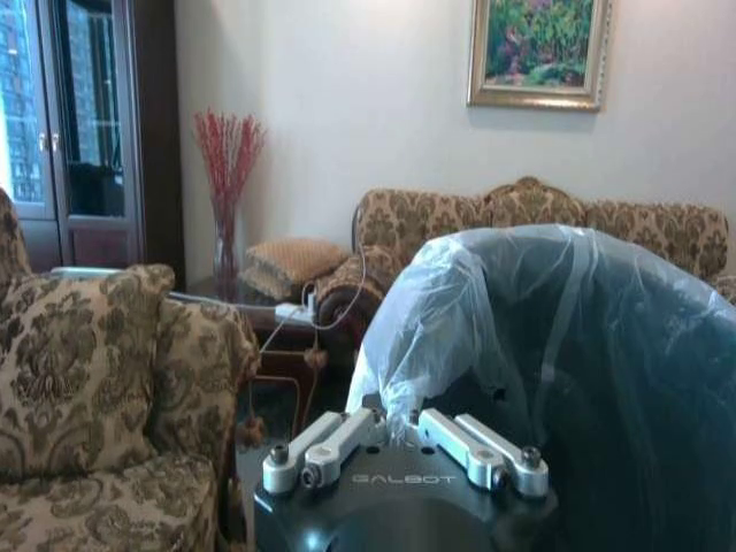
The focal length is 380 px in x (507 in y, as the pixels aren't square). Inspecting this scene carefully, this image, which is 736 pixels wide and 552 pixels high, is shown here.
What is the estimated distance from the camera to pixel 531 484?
12.8 cm

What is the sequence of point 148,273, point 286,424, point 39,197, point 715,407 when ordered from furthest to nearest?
point 39,197 > point 286,424 > point 148,273 > point 715,407

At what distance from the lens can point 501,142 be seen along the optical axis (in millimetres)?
2290

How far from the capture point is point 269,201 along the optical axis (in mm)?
2349

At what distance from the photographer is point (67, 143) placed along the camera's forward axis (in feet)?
6.509

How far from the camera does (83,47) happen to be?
195.5 centimetres

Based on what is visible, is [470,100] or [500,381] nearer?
[500,381]

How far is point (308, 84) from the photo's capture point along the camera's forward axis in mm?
2277

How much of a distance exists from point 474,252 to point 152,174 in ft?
7.514

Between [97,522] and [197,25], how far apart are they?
223.3cm

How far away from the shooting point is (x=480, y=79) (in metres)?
2.240

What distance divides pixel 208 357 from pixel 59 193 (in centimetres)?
167.7

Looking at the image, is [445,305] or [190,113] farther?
[190,113]

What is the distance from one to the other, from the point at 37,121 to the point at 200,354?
1.802 metres

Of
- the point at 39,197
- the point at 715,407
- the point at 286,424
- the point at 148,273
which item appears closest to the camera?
the point at 715,407

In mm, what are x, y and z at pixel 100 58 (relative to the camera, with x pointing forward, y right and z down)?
(1960, -1448, -876)

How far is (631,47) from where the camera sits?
2204mm

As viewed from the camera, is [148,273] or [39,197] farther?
[39,197]

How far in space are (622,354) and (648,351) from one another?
0.013 metres

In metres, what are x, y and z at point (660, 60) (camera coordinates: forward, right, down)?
(2.209, 1.696, -0.973)

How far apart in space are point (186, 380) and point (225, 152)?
4.938ft

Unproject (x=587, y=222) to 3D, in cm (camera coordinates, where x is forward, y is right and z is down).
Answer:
(192.5, 109.8, -22.0)

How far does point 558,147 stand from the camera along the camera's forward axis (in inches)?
89.98
